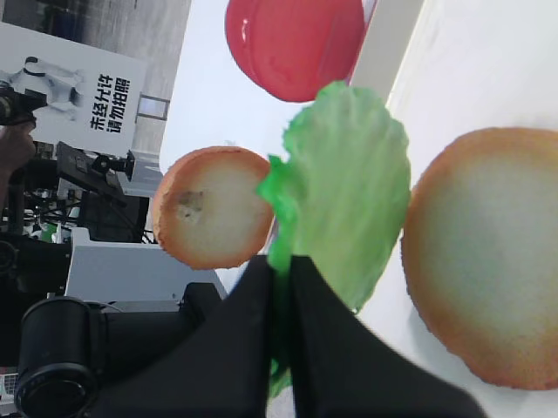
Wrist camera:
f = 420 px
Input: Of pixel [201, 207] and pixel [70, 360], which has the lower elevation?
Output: Pixel [201, 207].
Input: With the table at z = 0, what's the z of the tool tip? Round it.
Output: 11 centimeters.
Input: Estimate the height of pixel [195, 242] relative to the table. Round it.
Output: 7 centimeters.
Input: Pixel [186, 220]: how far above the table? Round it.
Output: 8 centimeters.
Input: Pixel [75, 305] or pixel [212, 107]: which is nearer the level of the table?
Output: Pixel [212, 107].
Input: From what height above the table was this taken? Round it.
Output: 18 centimeters.
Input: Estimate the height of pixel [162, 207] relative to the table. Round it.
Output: 10 centimeters.
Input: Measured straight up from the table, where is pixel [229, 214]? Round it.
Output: 5 centimeters.
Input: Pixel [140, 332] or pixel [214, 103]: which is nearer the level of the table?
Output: Pixel [214, 103].
